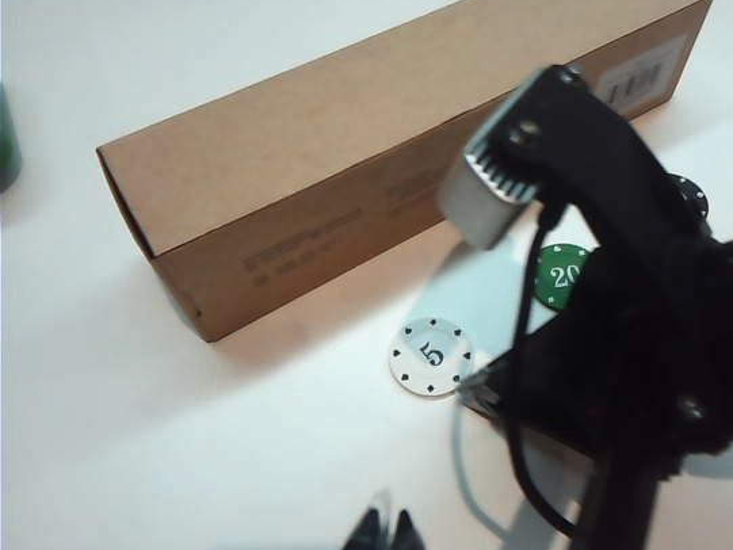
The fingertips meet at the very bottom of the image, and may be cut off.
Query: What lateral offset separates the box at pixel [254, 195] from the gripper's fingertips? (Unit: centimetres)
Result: 6.6 cm left.
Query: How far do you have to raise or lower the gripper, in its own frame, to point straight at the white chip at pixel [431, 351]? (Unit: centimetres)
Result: 8.1 cm down.
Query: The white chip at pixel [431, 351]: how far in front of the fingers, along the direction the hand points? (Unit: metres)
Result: 0.166 m.
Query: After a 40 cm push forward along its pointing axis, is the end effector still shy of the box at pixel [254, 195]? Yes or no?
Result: No.
